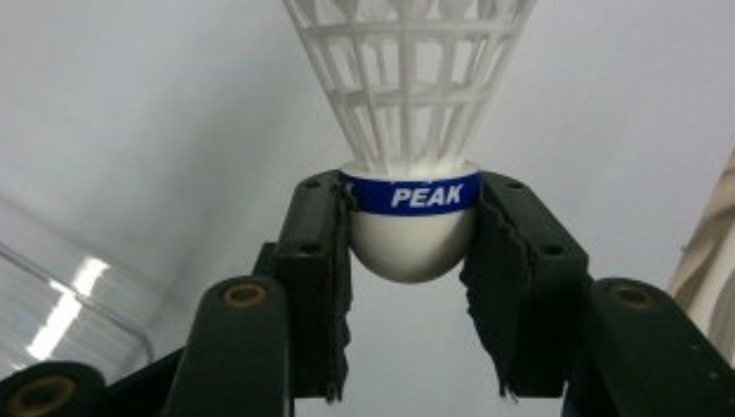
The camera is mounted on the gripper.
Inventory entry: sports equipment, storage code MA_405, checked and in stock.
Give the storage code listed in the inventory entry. MA_405
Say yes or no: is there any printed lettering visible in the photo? Yes, there is printed lettering visible.
Is pixel 644,309 nearer to the camera than pixel 126,69, or the other way round? Answer in a sentence. Checking pixel 126,69 against pixel 644,309, the one with less depth is pixel 644,309.
Say the depth of the white plastic shuttlecock at 408,93. [cm] Roughly is fine. Answer in a sentence. The white plastic shuttlecock at 408,93 lies at roughly 8 centimetres from the camera.
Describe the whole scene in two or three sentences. A dark gripper with two jaws holds a white plastic shuttlecock by its rounded base, which has a blue band around it. The background is a plain pale grey surface. A clear, shiny object is partly visible at the left edge, and something beige shows at the right edge.
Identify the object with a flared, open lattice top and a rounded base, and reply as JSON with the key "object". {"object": "shuttlecock"}
